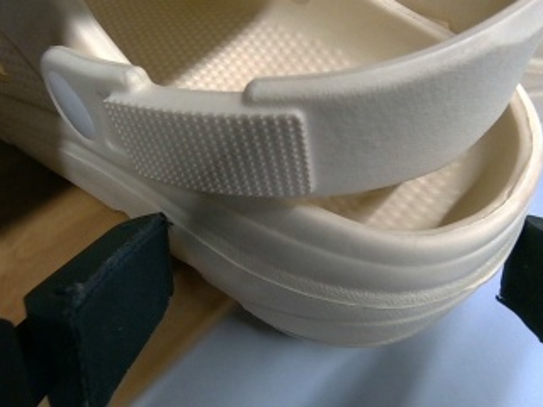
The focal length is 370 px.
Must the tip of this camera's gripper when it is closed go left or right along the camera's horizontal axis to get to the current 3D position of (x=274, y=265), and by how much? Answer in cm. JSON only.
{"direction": "left", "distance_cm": 1.9}

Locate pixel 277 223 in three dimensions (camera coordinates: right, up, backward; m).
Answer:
(0.001, -0.004, -0.068)

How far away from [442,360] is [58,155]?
131 mm

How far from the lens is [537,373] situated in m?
0.107

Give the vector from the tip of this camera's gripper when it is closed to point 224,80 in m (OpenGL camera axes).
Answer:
(-0.040, 0.060, -0.049)

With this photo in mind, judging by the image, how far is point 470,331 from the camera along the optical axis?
0.115m

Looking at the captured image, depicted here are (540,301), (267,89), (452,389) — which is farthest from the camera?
(452,389)

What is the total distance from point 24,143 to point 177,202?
75 mm

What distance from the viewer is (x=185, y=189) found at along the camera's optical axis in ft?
0.252

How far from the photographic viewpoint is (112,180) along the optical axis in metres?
0.097

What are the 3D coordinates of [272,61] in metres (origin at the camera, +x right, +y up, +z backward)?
(0.001, 0.063, -0.163)

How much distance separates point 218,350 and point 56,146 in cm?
7.5

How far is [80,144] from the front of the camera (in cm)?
9.4

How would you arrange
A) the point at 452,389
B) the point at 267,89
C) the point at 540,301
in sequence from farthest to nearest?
the point at 452,389 > the point at 540,301 > the point at 267,89

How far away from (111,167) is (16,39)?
32 millimetres

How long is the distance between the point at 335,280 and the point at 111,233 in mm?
48

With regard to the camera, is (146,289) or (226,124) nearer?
(226,124)

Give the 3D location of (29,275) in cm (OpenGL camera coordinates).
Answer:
(-8.0, -2.4, -12.8)

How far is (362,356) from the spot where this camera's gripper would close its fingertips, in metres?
0.043

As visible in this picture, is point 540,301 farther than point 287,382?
No

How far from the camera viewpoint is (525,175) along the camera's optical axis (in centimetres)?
7.2

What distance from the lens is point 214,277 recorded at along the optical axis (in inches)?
3.55

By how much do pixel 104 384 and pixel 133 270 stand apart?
2.0 cm

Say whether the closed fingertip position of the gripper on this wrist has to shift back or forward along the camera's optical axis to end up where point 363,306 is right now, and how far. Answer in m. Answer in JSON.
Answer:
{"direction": "back", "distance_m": 0.027}

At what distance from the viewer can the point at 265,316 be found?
0.290 feet

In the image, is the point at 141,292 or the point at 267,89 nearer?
the point at 267,89

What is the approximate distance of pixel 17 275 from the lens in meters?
0.129
